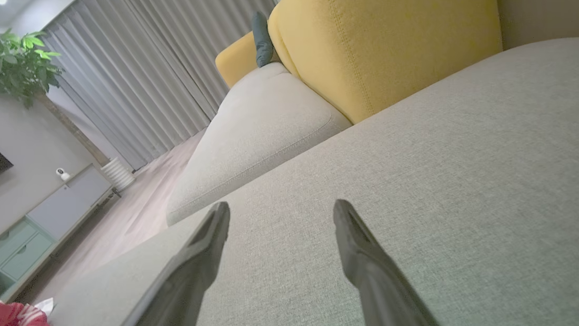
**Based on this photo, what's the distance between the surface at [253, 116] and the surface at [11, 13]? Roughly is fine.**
Roughly 4.2 m in a straight line.

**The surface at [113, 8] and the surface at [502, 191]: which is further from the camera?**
The surface at [113, 8], I'd say.

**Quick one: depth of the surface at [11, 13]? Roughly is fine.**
2.9 m from the camera.

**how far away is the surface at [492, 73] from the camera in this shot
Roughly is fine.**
Maybe 0.4 m.

